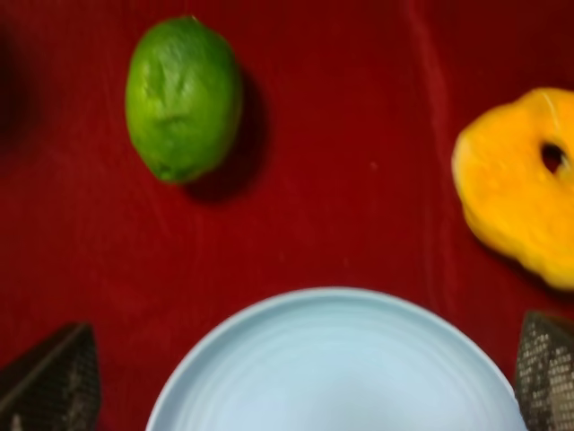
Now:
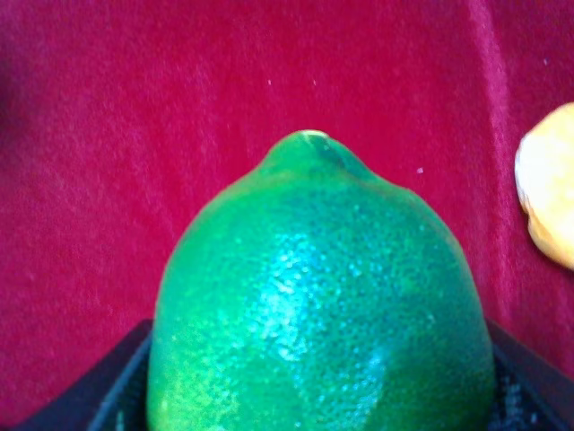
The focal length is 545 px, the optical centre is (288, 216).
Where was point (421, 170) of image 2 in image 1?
[375, 165]
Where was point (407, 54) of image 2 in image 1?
[358, 67]
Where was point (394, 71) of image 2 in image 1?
[346, 81]
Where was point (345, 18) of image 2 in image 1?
[304, 36]
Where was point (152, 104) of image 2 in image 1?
hidden
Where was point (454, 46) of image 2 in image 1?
[399, 60]
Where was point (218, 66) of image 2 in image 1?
hidden
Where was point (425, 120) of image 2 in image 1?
[374, 124]
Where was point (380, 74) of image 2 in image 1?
[335, 83]
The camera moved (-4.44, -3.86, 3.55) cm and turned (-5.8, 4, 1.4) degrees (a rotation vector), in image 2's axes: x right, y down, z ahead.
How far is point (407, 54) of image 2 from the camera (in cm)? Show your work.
Match in image 1: (358, 67)
Lens distortion: small
With the camera's turn undone = (358, 67) rotated by (5.8, -4, -1.4) degrees = (317, 6)
Disparity in x = 317 - 407 = -90 px
Pixels from centre = 317 - 288 = 29 px
Depth = (focal length · move right - pixels from centre · move ahead) / disparity = (545 · (-4.44) - 29 · 3.55) / (-90) = (-2419.8 - 102.95) / (-90) = -2522.75 / (-90) = 28.0 cm
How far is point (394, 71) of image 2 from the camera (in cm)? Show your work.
Match in image 1: (346, 81)
Lens distortion: small
With the camera's turn undone = (346, 81) rotated by (5.8, -4, -1.4) degrees = (305, 21)
Disparity in x = 305 - 394 = -89 px
Pixels from centre = 305 - 288 = 17 px
Depth = (focal length · move right - pixels from centre · move ahead) / disparity = (545 · (-4.44) - 17 · 3.55) / (-89) = (-2419.8 - 60.35) / (-89) = -2480.15 / (-89) = 27.9 cm
